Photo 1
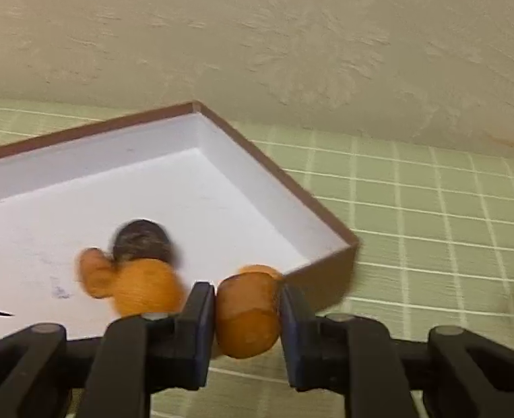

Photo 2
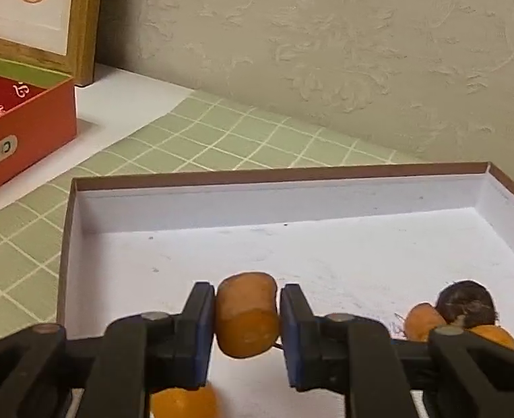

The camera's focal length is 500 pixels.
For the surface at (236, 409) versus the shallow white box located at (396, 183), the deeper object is the shallow white box located at (396, 183).
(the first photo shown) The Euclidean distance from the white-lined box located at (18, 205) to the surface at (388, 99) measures 350 mm.
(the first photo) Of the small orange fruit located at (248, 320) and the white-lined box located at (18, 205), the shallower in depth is the small orange fruit.
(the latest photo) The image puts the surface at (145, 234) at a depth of 344 mm.
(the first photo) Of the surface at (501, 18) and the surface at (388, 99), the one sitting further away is the surface at (388, 99).
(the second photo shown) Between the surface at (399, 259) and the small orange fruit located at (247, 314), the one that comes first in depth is the small orange fruit located at (247, 314).
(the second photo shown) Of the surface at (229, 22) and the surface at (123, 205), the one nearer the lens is the surface at (123, 205).
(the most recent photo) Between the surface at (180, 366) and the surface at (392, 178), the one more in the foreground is the surface at (180, 366).
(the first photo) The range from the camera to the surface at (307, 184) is 407 mm.
